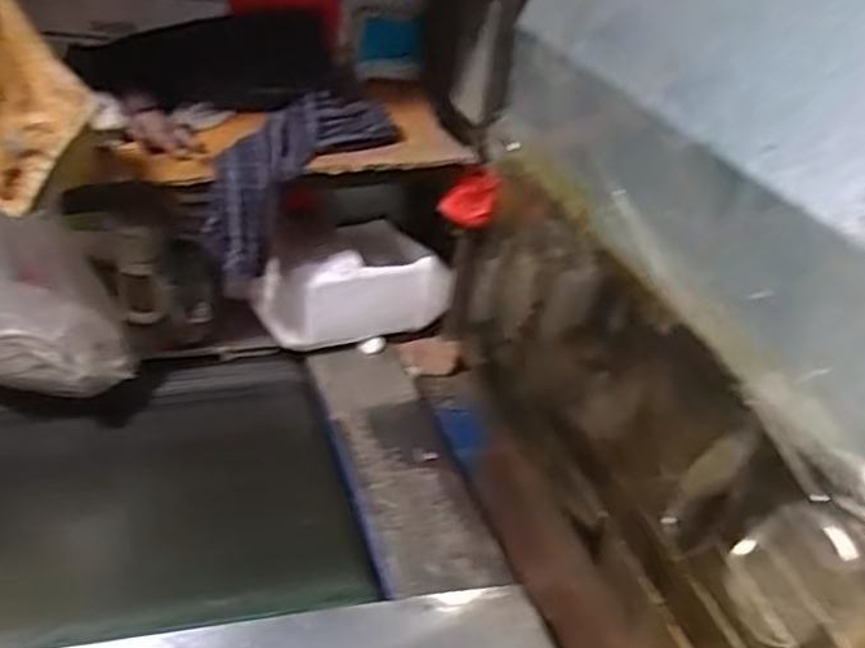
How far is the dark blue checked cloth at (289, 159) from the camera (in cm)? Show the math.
Edges: (382, 108), (219, 276)
True span ≈ 28.5 cm
Span in the image = sqrt((382 - 219)^2 + (276 - 108)^2) = 234 px
Focal length ≈ 780 px
Depth = focal length * true span / span in the image = 780 * 28.5 / 234 = 95.0 cm
